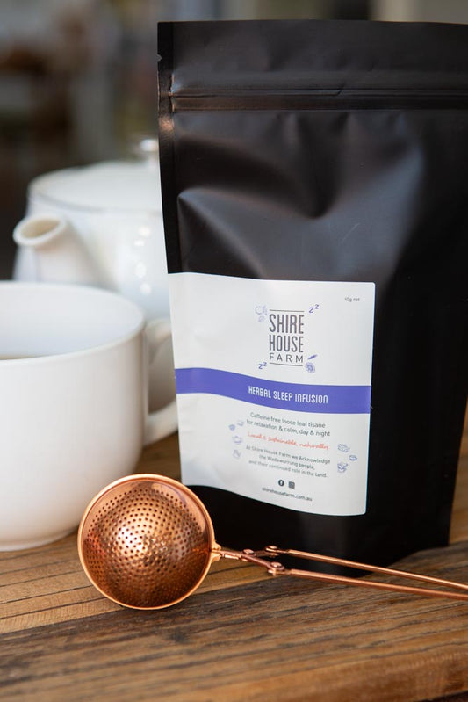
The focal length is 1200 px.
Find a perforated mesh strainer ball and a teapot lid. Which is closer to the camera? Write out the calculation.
Perforated mesh strainer ball: at (145, 542), depth ≈ 46.0 cm
Teapot lid: at (104, 184), depth ≈ 61.9 cm
Compare the depths: 46.0 < 61.9
Answer: perforated mesh strainer ball
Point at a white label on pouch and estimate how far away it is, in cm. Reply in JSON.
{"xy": [274, 387], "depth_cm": 48.2}
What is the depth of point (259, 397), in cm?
48.6
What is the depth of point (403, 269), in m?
0.468
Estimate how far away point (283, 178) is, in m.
0.473
